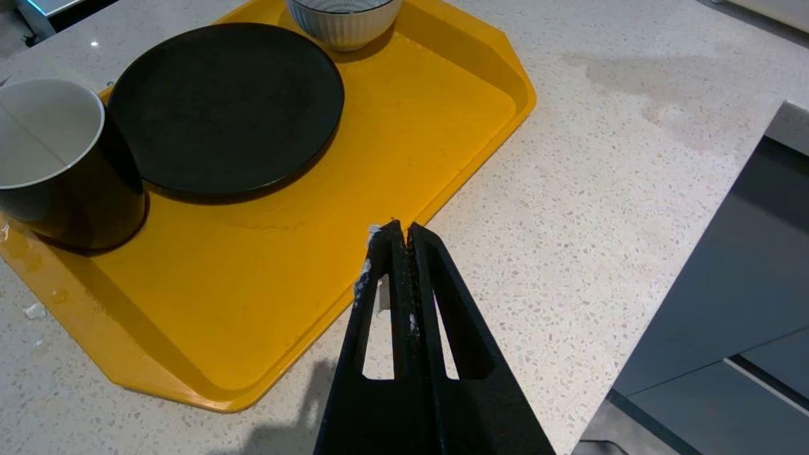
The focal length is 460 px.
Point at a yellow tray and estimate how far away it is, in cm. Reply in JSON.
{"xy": [263, 310], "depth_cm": 32.7}
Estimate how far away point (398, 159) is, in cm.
39.3
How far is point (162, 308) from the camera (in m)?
0.327
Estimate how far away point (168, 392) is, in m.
0.278
